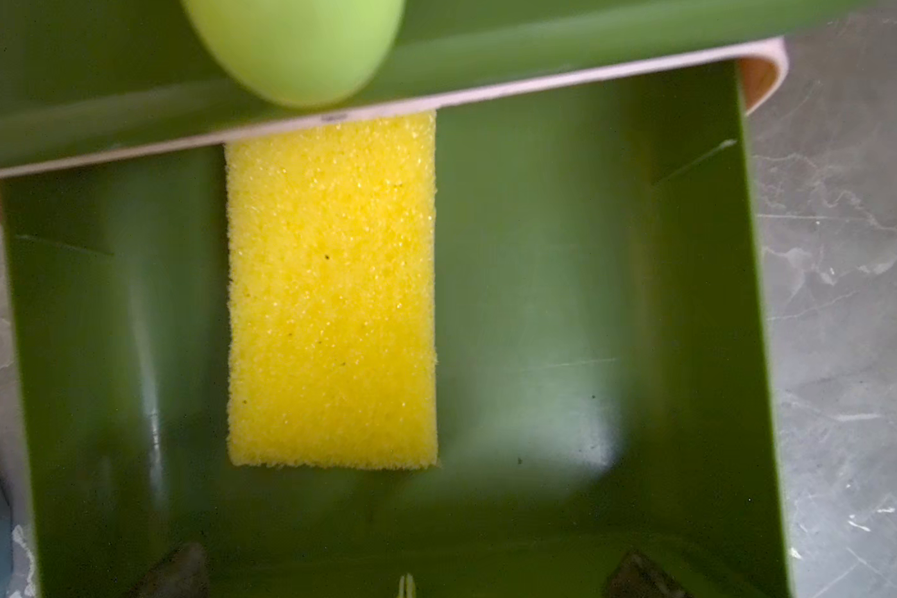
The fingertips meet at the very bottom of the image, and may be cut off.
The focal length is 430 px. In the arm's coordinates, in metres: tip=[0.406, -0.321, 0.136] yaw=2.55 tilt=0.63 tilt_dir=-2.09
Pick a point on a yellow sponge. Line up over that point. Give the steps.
Yellow sponge: at (332, 361)
Spot straight below the gripper: (407, 508)
Gap right in the image ≈ -0.023 m
Gap up in the image ≈ 0.047 m
Image right, in the arm's axes = (cos(yaw), sin(yaw)) = (cos(2.55), sin(2.55)) = (-0.830, 0.558)
Image up, in the arm's axes = (-sin(yaw), cos(yaw)) = (-0.558, -0.830)
Move = gap right × image right + gap up × image up = -0.023 × (-0.830, 0.558) + 0.047 × (-0.558, -0.830) = (-0.007, -0.052) m
Target = tip + move = (0.406, -0.321) + (-0.007, -0.052) = (0.399, -0.373) m
Distance to move = √((-0.007)² + (-0.052)²) = 0.052 m
Lined up to begin with (within 0.02 m)? 0.052 ≥ 0.02, so no
